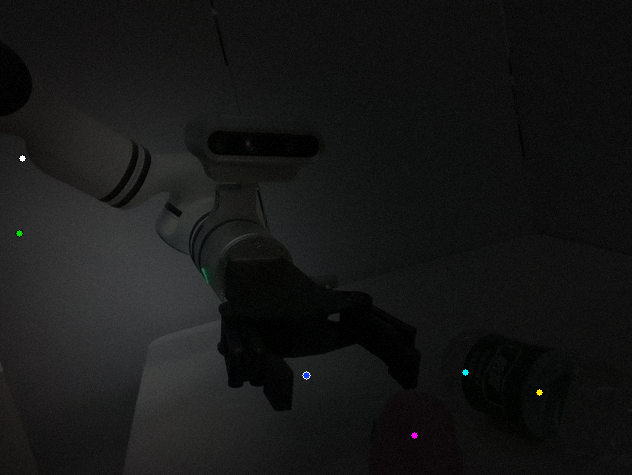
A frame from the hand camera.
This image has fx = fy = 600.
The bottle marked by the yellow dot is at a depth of 38.2 cm.
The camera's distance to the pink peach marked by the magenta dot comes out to 37.4 cm.
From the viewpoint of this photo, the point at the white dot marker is 77.4 cm away.
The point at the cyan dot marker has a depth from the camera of 43.5 cm.
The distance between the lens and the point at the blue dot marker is 59.7 cm.
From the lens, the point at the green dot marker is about 78.8 cm away.
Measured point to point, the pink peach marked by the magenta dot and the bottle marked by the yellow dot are 8.5 cm apart.
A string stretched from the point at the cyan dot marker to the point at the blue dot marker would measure 20.6 cm.
